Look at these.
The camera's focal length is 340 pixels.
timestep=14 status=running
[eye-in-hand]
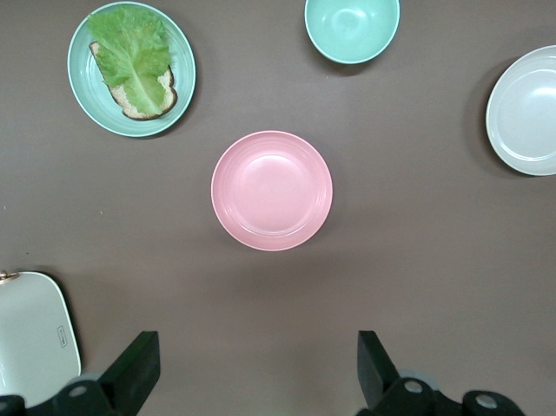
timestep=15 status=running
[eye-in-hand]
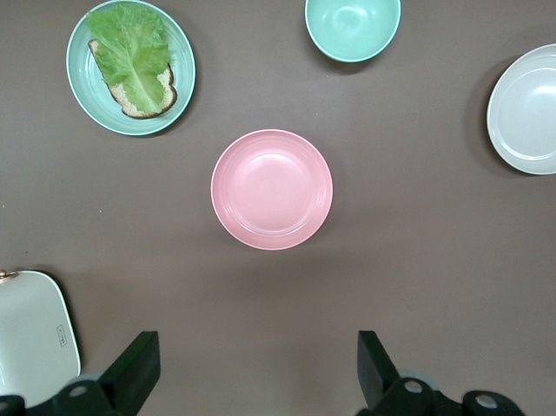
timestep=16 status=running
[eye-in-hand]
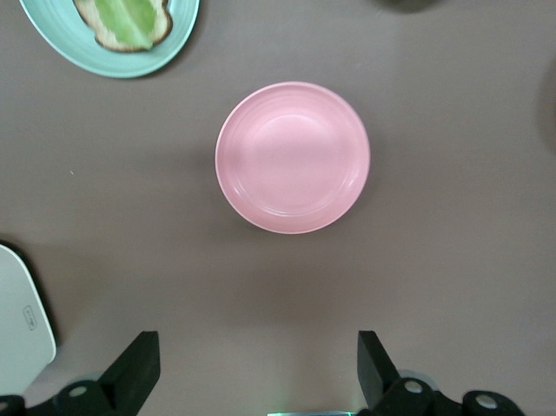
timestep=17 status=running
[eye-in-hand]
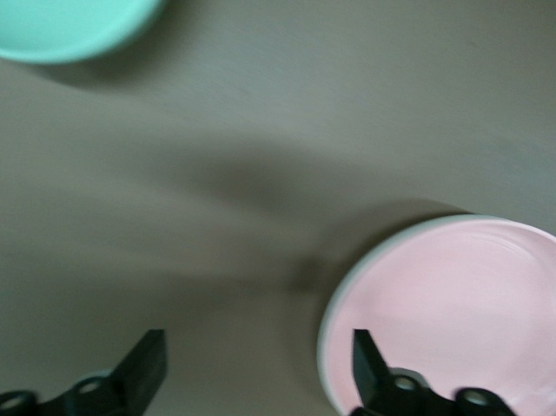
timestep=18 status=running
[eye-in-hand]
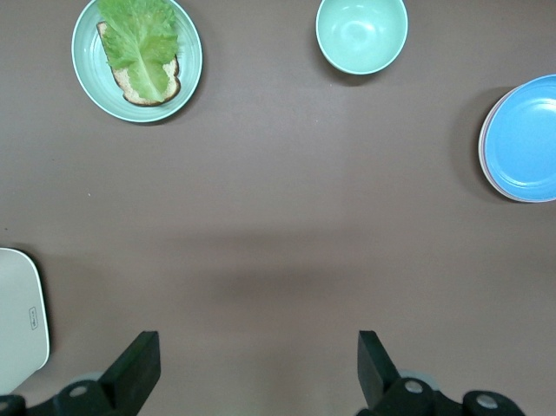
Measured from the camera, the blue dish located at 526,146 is 550 mm away.
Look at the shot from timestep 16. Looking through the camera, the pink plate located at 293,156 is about 451 mm away.
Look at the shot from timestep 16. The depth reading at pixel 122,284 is 518 mm.
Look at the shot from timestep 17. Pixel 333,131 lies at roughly 225 mm from the camera.
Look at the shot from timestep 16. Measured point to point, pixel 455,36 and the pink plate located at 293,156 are 243 mm apart.
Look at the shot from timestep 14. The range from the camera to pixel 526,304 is 594 mm.
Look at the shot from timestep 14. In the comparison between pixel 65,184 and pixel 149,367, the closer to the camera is pixel 149,367.
